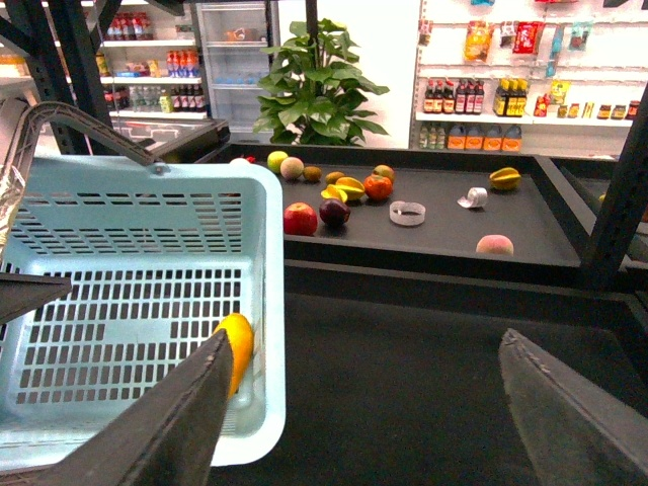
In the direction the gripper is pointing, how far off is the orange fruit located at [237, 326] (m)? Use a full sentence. Measured along the approach axis, the fingertips are short of the orange fruit located at [237, 326] by 0.324 metres.
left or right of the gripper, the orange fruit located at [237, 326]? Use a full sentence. With the gripper as reference, the orange fruit located at [237, 326] sits to the left.
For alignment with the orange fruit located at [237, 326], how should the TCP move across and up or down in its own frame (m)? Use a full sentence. To center the orange fruit located at [237, 326] on the tool axis, the gripper moves 0.122 metres left and 0.280 metres down.
